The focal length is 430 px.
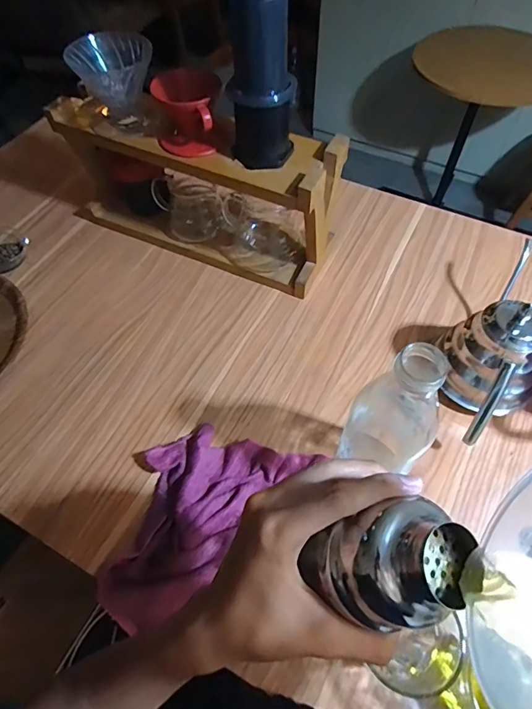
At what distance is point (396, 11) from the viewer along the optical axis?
6.618 ft

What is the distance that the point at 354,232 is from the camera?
793mm

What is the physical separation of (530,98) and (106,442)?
2408mm

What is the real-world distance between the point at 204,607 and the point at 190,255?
59.0 centimetres

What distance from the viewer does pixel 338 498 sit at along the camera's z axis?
0.238m

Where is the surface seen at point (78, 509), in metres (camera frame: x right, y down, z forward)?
(-0.237, 0.195, 0.539)

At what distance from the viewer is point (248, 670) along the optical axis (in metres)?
0.447

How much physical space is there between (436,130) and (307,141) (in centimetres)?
216.6

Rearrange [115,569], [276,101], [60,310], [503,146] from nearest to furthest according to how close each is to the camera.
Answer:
1. [115,569]
2. [276,101]
3. [60,310]
4. [503,146]

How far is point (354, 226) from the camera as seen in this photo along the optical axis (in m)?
0.802

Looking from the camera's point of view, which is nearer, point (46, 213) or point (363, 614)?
point (363, 614)

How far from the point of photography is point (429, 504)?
0.242 m

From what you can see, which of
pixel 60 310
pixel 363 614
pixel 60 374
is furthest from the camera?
pixel 60 310

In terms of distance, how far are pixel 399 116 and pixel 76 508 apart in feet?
8.333

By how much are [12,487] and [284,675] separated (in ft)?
1.304

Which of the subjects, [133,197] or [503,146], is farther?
[503,146]

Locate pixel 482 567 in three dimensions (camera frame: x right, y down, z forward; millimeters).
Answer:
(110, 108, 217)

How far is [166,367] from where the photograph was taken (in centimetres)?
64.7

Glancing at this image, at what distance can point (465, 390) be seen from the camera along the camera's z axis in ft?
1.915

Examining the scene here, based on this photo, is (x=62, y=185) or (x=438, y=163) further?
(x=438, y=163)

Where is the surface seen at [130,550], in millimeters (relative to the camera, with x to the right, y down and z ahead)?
(-160, 231, 506)

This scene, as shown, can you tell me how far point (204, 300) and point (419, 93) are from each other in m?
2.207

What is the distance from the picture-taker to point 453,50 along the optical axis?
1910mm
